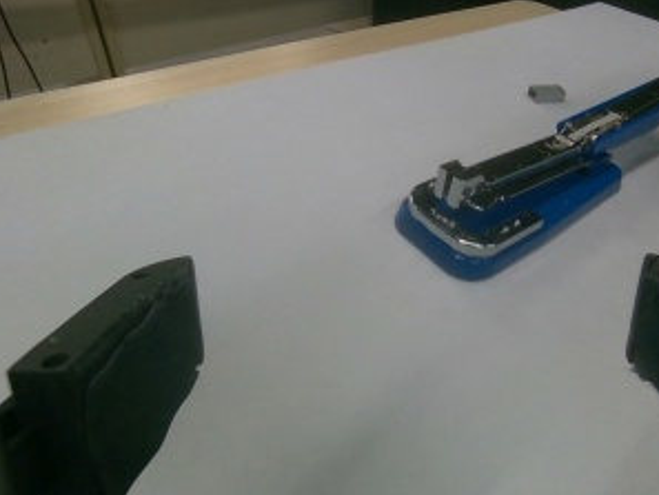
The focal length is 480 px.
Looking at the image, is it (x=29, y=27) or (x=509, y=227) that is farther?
(x=29, y=27)

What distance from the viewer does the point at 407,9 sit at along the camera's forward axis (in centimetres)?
132.8

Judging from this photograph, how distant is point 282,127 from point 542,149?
0.508 ft

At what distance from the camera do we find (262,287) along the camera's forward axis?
206 millimetres

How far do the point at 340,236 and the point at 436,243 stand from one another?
0.150ft

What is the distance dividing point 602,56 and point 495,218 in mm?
297

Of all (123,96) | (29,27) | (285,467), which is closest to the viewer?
(285,467)

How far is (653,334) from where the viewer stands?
8.2cm

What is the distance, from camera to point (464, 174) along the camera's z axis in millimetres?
203

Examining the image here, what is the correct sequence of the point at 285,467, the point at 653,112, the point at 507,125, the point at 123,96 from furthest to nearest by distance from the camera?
the point at 123,96, the point at 507,125, the point at 653,112, the point at 285,467

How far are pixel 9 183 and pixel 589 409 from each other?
286 millimetres

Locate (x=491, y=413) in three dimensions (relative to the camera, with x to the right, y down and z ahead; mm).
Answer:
(57, 58, 164)

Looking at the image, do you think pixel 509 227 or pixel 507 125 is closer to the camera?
pixel 509 227

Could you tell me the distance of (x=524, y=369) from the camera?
17.8 cm

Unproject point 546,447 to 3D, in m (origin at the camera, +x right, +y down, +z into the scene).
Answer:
(0.073, 0.067, 0.156)

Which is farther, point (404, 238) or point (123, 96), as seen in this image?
point (123, 96)

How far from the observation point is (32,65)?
4.027 ft

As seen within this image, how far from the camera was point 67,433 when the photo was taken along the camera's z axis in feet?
0.206

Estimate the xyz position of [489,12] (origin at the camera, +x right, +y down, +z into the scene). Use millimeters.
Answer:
(190, -279, 556)

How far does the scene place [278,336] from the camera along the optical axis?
0.189 m

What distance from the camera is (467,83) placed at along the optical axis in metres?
0.360

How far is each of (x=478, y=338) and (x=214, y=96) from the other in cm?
24.2

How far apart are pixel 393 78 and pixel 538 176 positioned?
170mm
